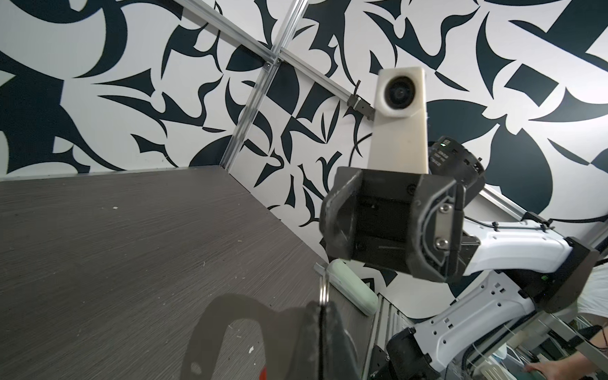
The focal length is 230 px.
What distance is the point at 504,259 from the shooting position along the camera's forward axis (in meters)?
0.287

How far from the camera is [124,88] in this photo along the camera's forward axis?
531mm

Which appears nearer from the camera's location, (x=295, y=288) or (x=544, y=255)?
(x=544, y=255)

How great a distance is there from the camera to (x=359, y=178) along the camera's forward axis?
16.6 cm

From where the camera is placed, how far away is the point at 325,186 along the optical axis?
80.4cm

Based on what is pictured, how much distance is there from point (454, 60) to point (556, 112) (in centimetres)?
27.3

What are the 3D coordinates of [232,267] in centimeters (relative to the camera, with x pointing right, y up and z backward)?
(-16.1, -16.6, -54.5)

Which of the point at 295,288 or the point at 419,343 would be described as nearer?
the point at 419,343

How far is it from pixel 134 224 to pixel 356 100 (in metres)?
0.635

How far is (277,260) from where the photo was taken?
64.3 cm

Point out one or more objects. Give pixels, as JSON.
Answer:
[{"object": "small silver ring", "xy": [323, 289]}]

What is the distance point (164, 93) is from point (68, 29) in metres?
0.201

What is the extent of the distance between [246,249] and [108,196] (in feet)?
1.027

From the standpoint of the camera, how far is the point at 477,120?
23.40 inches

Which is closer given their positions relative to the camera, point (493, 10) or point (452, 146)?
point (452, 146)

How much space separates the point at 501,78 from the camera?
56.1 cm

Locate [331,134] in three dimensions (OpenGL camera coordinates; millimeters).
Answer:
(94, 175, -771)

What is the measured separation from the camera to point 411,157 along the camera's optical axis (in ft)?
0.533
